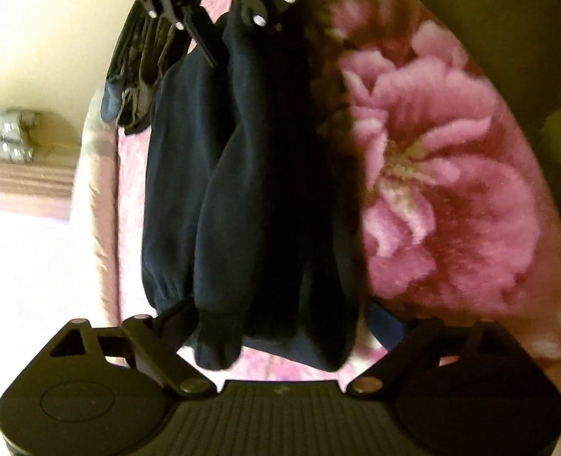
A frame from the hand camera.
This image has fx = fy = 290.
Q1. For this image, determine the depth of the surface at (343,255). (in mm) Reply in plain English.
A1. Around 154 mm.

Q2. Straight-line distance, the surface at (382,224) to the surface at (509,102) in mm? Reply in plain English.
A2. The distance is about 96 mm.

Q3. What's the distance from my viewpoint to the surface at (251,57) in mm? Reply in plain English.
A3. Approximately 154 mm.

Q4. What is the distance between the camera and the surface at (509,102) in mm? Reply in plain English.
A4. 101 mm, roughly.

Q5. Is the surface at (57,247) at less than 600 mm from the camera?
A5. No.

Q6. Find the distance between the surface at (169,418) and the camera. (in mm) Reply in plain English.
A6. 48 mm, roughly.

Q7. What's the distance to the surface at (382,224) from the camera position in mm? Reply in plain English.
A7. About 151 mm.

